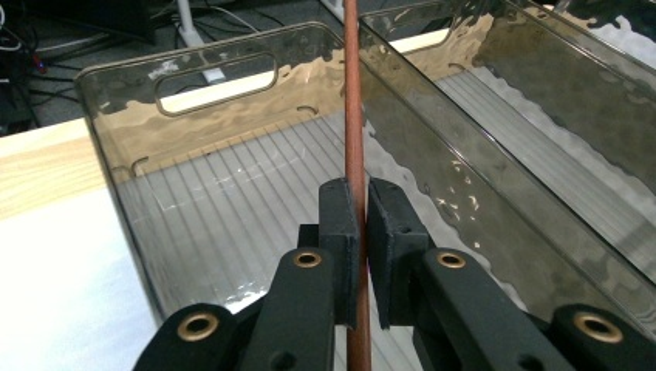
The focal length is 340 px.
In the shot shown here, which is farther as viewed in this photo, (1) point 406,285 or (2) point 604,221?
(2) point 604,221

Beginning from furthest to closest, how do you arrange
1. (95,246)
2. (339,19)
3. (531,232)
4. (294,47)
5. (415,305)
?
(339,19)
(294,47)
(95,246)
(531,232)
(415,305)

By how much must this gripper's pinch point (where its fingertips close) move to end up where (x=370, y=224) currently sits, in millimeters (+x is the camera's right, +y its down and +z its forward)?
(2, 4, -18)

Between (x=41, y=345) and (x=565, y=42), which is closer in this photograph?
(x=41, y=345)

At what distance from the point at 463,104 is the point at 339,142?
0.142 meters

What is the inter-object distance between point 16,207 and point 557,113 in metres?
0.427

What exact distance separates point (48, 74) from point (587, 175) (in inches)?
62.51

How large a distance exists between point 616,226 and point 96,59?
5.255ft

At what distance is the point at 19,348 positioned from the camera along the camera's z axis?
0.166m

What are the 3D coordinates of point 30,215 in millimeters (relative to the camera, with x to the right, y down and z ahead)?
(-183, 18, 204)

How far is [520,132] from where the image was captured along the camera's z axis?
307 millimetres

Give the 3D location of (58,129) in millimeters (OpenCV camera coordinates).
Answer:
(-212, -44, 261)

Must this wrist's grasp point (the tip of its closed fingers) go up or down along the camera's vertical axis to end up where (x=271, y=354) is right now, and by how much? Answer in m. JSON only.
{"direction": "down", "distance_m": 0.017}

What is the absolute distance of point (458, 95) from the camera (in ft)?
1.086

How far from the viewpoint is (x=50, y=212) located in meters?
0.207

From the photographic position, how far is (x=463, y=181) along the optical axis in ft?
0.592

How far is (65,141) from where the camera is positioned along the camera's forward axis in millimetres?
253

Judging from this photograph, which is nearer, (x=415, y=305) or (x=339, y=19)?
(x=415, y=305)

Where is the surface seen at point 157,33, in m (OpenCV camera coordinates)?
(-0.728, -0.649, 1.417)

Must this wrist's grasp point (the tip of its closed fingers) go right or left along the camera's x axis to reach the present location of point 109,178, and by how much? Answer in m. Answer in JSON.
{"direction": "left", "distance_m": 0.101}

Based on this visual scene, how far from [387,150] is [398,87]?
0.143 ft

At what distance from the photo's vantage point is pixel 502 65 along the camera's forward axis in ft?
1.100

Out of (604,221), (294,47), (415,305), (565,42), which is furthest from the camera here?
(565,42)

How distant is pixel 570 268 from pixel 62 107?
1448mm

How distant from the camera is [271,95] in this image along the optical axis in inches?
10.08

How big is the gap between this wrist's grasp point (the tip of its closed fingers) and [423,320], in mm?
47

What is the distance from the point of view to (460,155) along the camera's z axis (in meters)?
0.178
